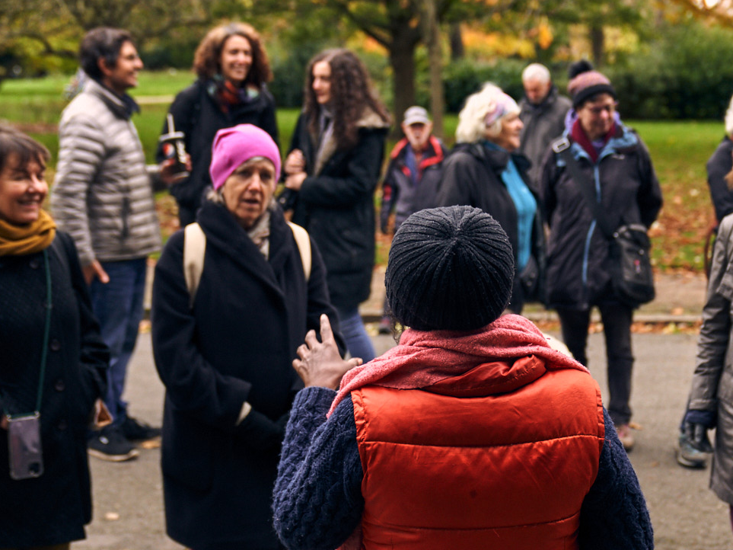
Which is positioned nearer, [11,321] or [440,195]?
[11,321]

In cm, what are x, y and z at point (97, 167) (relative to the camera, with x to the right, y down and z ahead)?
(-149, -59, 661)

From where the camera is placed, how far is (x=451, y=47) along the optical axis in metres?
40.6

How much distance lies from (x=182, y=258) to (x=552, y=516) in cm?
200

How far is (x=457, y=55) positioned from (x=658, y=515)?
3373 cm

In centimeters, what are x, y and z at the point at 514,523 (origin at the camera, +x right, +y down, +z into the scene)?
(28, 48, 221)

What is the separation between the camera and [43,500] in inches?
151

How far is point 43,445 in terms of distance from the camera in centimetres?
387

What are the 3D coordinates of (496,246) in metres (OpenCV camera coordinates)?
(0.25, -0.05, 2.20)

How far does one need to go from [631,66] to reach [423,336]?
109 ft

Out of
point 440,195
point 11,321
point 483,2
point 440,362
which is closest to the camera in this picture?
point 440,362

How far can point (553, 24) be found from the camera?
80.3 ft

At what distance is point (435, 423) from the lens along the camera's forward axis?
2157 millimetres

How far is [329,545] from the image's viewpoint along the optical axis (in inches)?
91.6

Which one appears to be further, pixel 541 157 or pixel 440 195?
pixel 541 157

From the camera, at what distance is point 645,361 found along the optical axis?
8747 mm

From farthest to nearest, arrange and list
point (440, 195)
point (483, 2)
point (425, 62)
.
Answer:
point (425, 62) → point (483, 2) → point (440, 195)

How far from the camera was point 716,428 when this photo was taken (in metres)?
3.92

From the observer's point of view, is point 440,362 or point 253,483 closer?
point 440,362

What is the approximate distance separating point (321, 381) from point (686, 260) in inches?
428

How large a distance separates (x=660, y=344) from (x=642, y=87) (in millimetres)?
26545

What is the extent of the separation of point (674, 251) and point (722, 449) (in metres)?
9.91

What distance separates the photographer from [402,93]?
24938mm
